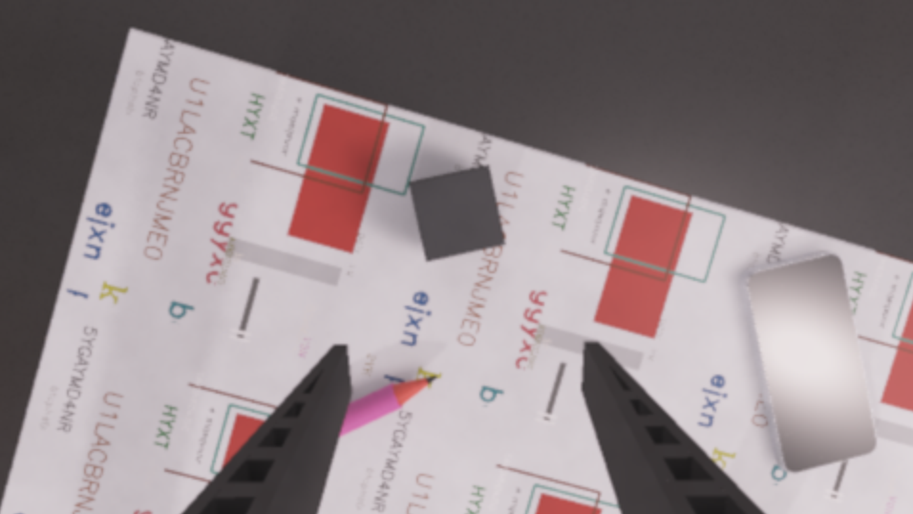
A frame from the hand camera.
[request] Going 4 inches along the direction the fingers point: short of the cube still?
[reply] yep
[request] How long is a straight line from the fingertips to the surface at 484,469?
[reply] 9.6 inches
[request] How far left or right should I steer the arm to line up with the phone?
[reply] right: 9.8 inches
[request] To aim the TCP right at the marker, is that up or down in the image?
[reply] down
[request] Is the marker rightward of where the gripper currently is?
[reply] nope
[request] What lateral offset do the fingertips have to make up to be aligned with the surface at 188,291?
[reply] left: 7.4 inches
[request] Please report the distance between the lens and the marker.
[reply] 12.9 inches
